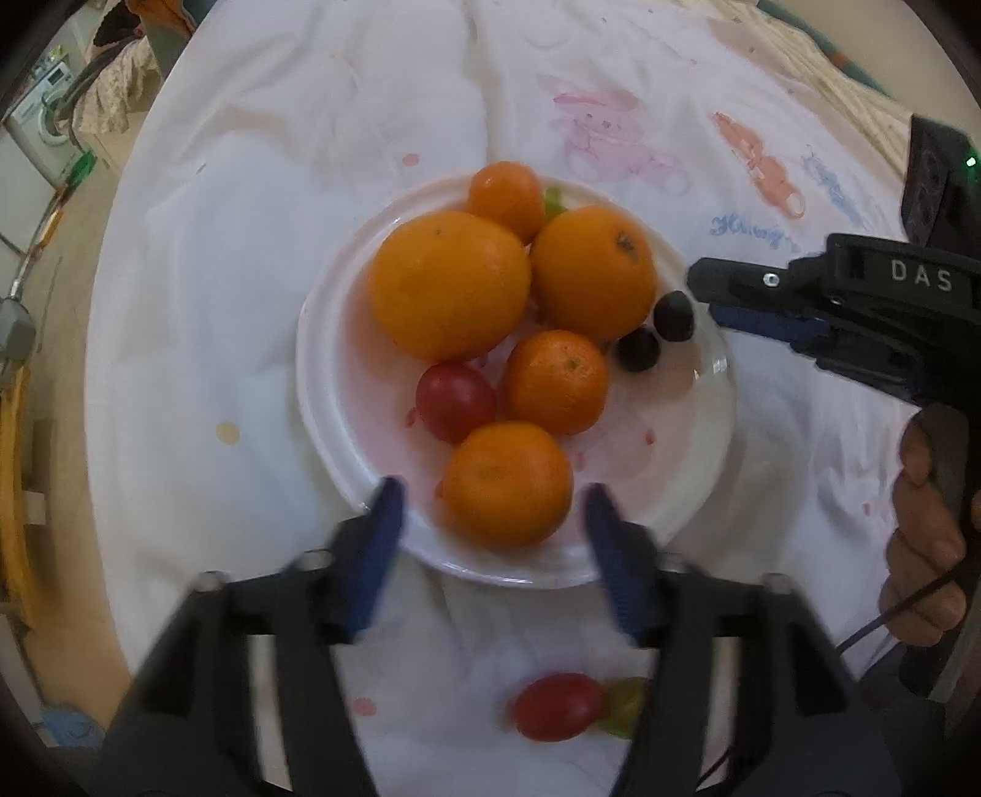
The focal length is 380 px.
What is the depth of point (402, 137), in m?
0.192
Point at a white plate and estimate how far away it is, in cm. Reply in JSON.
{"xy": [344, 423], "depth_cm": 13.4}
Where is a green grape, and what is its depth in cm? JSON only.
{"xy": [626, 705], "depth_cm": 11.2}
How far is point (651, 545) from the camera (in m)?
0.083
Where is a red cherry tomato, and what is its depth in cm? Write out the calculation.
Position in the image: (455, 402)
Edge pixels: (425, 426), (482, 374)
Apparent span = √((482 − 425)² + (426 − 374)²) = 77 px
True span ≈ 3.0 cm
Distance from the camera = focal length × true span ÷ apparent span = 380 × 3.0 ÷ 77 = 14.8 cm
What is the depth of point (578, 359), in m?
0.138
